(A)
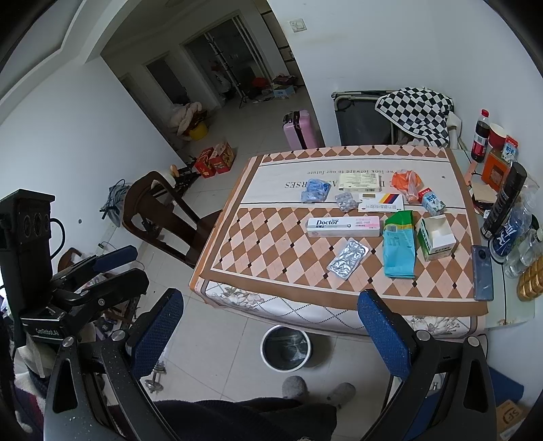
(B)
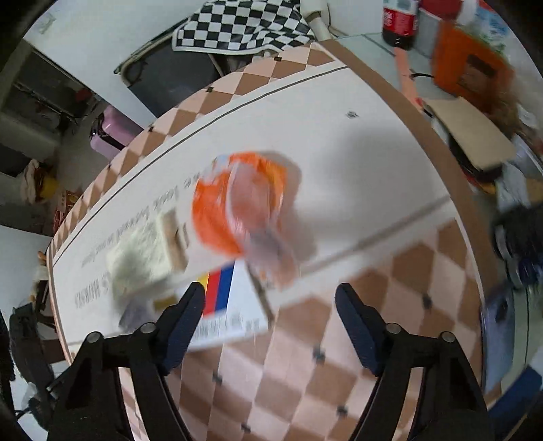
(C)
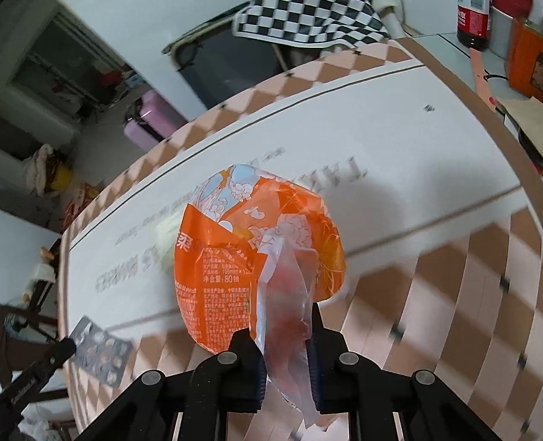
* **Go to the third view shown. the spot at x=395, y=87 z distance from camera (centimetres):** 28.3
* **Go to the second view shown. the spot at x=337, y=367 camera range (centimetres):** 17.2
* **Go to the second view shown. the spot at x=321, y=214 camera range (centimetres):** 20.3
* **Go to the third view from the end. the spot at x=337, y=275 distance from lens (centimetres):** 52.8
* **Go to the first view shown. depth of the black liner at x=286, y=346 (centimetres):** 105.8
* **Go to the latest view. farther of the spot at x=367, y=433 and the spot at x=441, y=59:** spot at x=441, y=59
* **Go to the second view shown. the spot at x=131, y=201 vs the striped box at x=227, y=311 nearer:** striped box at x=227, y=311
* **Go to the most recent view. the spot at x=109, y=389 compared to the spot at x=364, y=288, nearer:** spot at x=364, y=288
